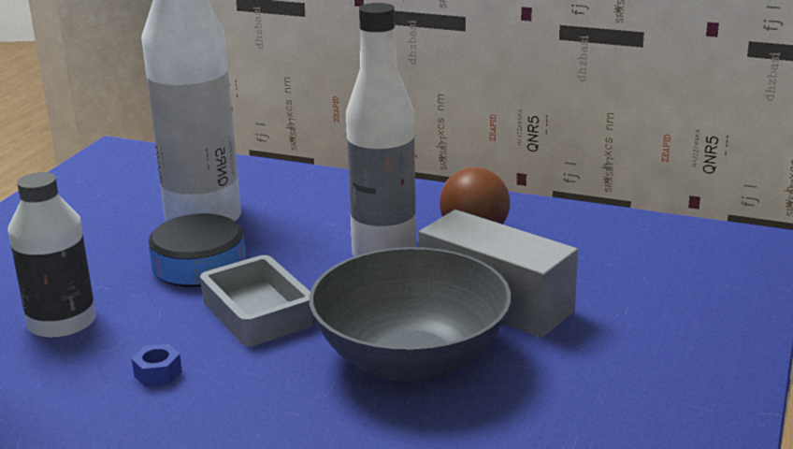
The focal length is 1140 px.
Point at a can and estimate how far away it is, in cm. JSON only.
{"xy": [194, 247], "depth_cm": 100.0}
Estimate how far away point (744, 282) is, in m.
0.993
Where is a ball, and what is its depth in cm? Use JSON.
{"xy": [476, 195], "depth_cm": 103.9}
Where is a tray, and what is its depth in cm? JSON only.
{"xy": [256, 296], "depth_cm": 98.6}
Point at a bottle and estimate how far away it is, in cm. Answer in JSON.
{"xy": [381, 141], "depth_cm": 98.1}
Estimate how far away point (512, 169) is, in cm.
146.6
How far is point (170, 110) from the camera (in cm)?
105.2
